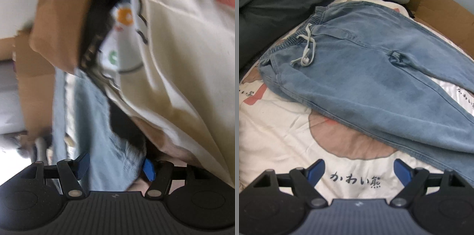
Say which is nearer to the lens: the bed cover seen at [272, 127] or the whole blue jeans seen at [369, 86]. the bed cover
Is the spot at [420, 31] further away from the camera than the spot at [258, 38]? Return a boolean. true
So how far away from us is the spot at [317, 136] in this picture? Roughly is fine. 27 cm
Please report the distance between the lens and the spot at [354, 154]. Roughly is fine. 26 cm
Is the spot at [403, 134] or is the spot at [374, 39] the farther one from the camera? the spot at [374, 39]
Tell me the distance from the viewpoint to the spot at [368, 183]. Roughly is fine. 25 cm
Work out how far the whole blue jeans seen at [369, 86] is from the bed cover seen at [272, 127]. Roughly is fine. 24 cm
Estimate, in the real 3D scene, the distance from the spot at [258, 38] to the spot at [374, 39]. Roughly is fine. 38 cm
